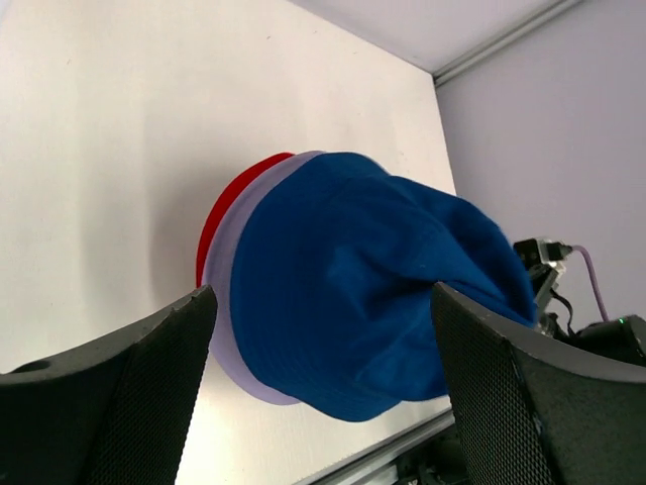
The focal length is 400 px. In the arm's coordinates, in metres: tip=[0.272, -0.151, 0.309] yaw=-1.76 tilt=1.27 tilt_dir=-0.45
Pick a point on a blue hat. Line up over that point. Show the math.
Blue hat: at (353, 283)
Going straight down, the gripper lands at: (118, 337)
Gap right in the image ≈ 0.091 m
Gap up in the image ≈ 0.027 m
Image right, in the arm's axes = (cos(yaw), sin(yaw)) = (cos(-1.76), sin(-1.76)) = (-0.188, -0.982)
Image up, in the arm's axes = (-sin(yaw), cos(yaw)) = (0.982, -0.188)
Move = gap right × image right + gap up × image up = 0.091 × (-0.188, -0.982) + 0.027 × (0.982, -0.188) = (0.009, -0.094) m
New position = tip + move = (0.272, -0.151) + (0.009, -0.094) = (0.281, -0.245) m
Length of the move = √(0.009² + (-0.094)²) = 0.094 m
Lined up to begin with (within 0.02 m)? 0.094 ≥ 0.02, so no
